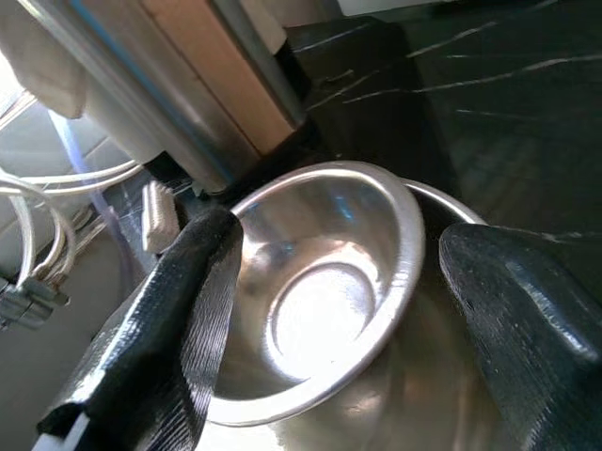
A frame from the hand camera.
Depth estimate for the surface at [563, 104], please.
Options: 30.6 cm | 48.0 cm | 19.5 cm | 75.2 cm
19.5 cm
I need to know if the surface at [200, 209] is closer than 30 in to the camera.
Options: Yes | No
Yes
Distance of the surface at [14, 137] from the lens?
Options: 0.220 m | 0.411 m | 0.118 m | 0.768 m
0.411 m
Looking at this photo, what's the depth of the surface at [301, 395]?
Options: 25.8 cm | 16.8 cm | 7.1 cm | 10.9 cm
10.9 cm
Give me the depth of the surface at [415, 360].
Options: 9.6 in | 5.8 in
5.8 in
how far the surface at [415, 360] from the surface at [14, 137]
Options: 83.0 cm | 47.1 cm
47.1 cm
